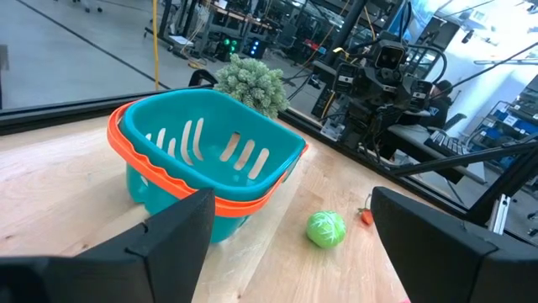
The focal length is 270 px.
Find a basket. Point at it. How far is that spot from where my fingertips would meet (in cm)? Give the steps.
Where the fingertips would meet: pixel (296, 201), depth ~ 11.0 cm
Basket: pixel (171, 171), depth ~ 22.2 cm
Ahead = object depth - fingertip depth = 22.2 - 11.0 = 11.2 cm
Right of the fingertips ~ -9.2 cm
Down from the fingertips ~ -0.5 cm
Distance = sqrt(ahead**2 + right**2 + down**2) = sqrt(11.2**2 + (-9.2)**2 + (-0.5)**2) = 14.5 cm
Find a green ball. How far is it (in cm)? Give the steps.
Location: (325, 228)
Edges: (307, 229), (345, 229)
Apparent size = 345 - 307 = 38 px
True size ~ 4.8 cm
Distance from the camera = focal length * true size / apparent size = 270 * 4.8 / 38 = 34.1 cm
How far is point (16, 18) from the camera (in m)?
2.66
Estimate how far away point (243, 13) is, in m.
4.07
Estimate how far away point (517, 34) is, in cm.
346.3
